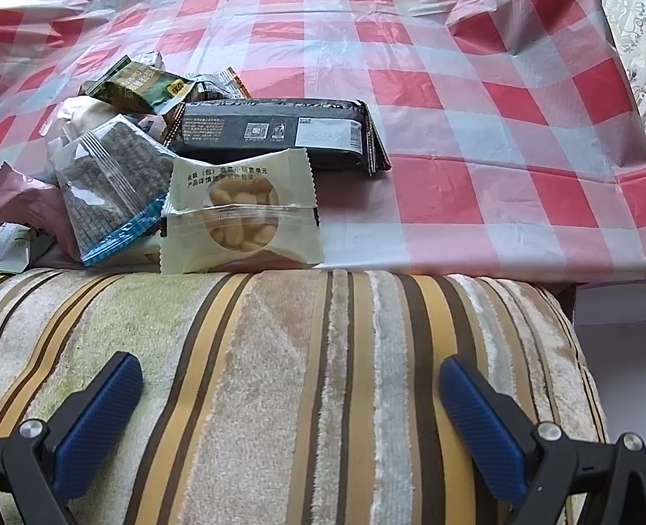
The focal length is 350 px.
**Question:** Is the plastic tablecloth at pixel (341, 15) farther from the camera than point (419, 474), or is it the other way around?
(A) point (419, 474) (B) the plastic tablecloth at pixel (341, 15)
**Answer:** (B) the plastic tablecloth at pixel (341, 15)

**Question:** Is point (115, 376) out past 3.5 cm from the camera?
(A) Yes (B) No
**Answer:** (A) Yes

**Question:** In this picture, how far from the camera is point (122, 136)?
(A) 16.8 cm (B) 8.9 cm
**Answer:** (A) 16.8 cm

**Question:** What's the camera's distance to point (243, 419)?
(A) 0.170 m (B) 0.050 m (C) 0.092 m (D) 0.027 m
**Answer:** (C) 0.092 m

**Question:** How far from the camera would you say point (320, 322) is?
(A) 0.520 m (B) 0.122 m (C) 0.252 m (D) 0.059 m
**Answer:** (B) 0.122 m

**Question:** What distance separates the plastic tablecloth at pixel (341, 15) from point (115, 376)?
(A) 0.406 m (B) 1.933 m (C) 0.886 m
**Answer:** (A) 0.406 m

